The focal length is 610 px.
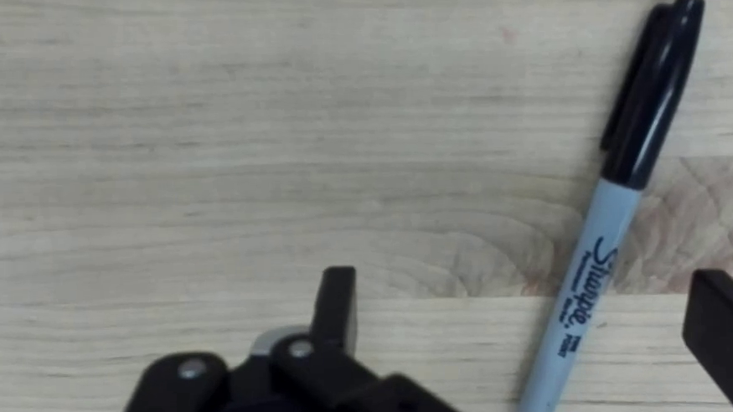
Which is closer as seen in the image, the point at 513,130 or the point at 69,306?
the point at 513,130

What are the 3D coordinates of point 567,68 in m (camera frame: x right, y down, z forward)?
(0.055, -0.038, 0.166)

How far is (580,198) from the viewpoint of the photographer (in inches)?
6.90

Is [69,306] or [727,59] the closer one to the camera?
[727,59]

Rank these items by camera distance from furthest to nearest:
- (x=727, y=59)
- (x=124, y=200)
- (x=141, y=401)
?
(x=124, y=200), (x=727, y=59), (x=141, y=401)

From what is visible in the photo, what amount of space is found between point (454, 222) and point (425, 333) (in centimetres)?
3.8

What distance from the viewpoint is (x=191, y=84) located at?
176mm

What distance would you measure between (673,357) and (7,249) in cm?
20.8

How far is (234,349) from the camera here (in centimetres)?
19.8

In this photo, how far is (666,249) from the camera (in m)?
0.177

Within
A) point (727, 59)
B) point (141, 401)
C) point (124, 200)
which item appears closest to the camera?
point (141, 401)

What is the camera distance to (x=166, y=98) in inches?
6.99

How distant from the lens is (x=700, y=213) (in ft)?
0.570

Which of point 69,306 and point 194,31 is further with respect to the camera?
point 69,306

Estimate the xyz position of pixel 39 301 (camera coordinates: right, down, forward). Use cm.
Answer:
(-10.2, 3.0, 19.9)

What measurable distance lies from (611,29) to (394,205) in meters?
0.076

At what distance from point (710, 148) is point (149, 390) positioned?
155 millimetres

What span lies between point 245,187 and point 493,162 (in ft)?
0.238

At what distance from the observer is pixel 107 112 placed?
18.0 centimetres

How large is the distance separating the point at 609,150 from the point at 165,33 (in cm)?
12.5

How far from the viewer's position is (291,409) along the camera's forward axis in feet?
0.369

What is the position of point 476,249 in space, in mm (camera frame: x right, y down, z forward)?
(33, 13, 182)

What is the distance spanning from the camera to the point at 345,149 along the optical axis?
177mm
